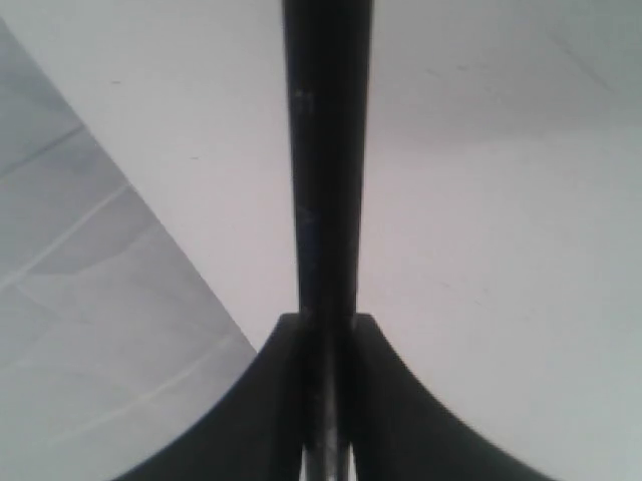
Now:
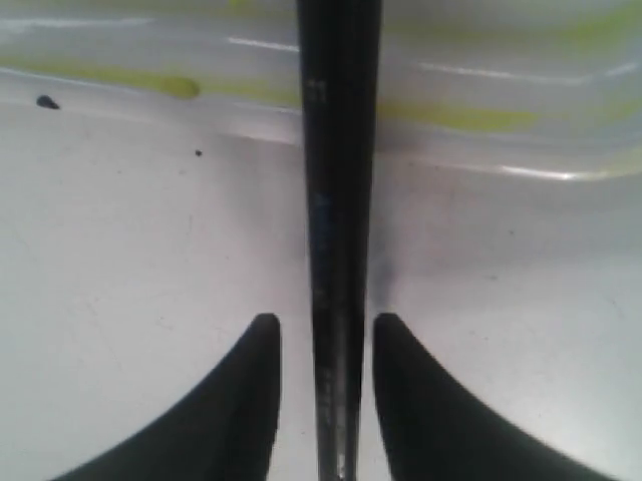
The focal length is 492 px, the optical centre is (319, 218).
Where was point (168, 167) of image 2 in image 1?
out of view
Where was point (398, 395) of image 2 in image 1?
on the gripper
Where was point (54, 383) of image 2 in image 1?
out of view
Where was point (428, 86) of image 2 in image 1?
out of view
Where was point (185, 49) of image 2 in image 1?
out of view
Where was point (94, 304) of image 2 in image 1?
out of view
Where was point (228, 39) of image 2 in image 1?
out of view
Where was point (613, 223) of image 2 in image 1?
out of view
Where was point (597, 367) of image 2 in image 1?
out of view
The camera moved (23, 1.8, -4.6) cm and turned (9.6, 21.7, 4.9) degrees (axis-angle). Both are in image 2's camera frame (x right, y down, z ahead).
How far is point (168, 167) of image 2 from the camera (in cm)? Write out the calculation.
Match in image 1: out of view, so can't triangulate
Depth by eye ≈ 12.0 cm
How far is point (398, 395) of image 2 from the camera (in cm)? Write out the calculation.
Match in image 1: it moves with the camera, so can't triangulate
Depth by eye ≈ 8.9 cm
